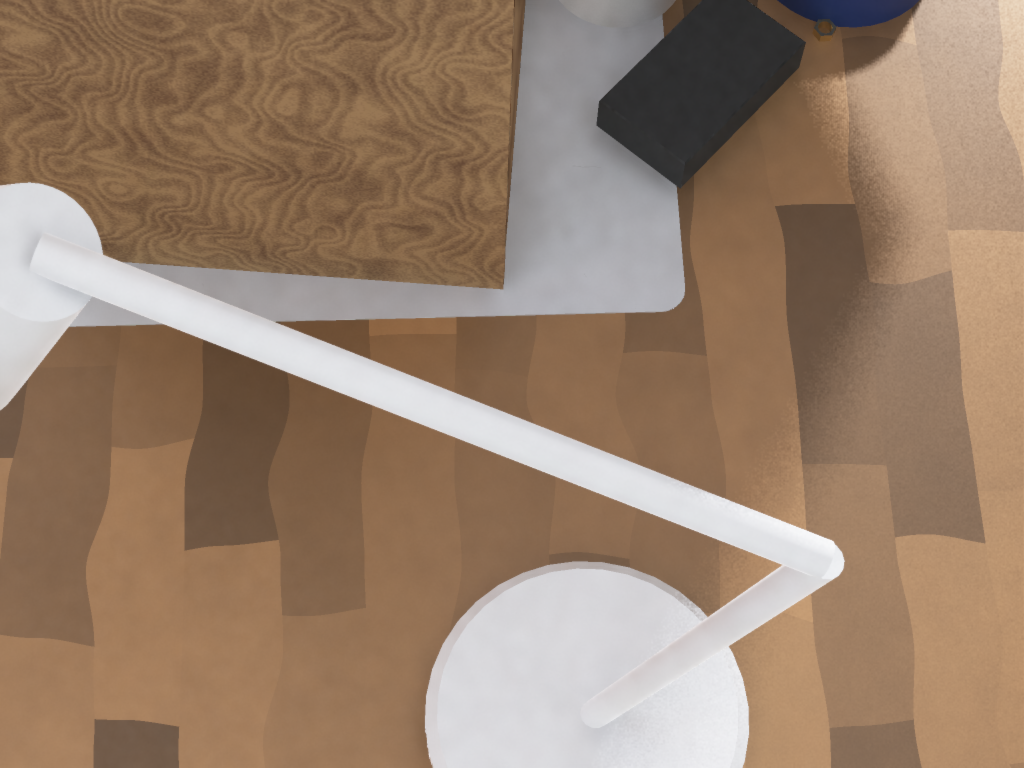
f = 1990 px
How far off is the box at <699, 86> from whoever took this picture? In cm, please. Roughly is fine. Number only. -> 93
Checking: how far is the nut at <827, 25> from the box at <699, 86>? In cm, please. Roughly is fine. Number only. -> 9
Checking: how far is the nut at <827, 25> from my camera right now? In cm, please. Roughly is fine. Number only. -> 97
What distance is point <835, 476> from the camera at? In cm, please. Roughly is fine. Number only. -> 88
